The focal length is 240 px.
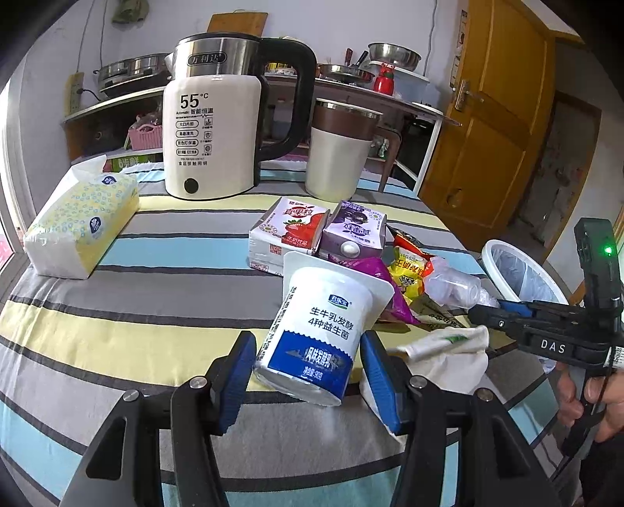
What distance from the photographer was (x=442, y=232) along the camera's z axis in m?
0.32

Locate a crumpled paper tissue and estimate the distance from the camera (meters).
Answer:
(448,351), 0.121 meters

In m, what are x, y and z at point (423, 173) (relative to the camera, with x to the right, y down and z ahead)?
(0.511, -0.443, 0.919)

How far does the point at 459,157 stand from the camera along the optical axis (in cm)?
97.1

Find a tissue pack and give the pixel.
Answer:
(78, 222)

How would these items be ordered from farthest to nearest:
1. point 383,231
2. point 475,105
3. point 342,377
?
point 475,105 > point 383,231 > point 342,377

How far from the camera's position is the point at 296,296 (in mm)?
117

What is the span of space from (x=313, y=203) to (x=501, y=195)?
1506 millimetres

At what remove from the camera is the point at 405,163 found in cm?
111.2

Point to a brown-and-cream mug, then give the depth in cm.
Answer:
(339,152), 26.8 cm

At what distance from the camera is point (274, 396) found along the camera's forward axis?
123 mm

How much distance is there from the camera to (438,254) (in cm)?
26.7

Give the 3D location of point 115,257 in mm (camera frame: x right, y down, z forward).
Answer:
(-187, -14, 175)

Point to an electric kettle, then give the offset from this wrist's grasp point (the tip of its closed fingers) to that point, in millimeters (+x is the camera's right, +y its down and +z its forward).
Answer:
[210, 128], offset (-111, -198, 89)

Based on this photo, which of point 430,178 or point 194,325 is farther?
point 430,178

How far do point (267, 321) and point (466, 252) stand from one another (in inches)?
11.43

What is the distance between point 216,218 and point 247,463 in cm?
23.3

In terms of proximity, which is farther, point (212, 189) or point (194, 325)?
point (212, 189)

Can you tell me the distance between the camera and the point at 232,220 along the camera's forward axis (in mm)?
249

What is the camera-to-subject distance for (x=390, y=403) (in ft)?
0.23

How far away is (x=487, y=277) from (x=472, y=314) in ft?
0.43
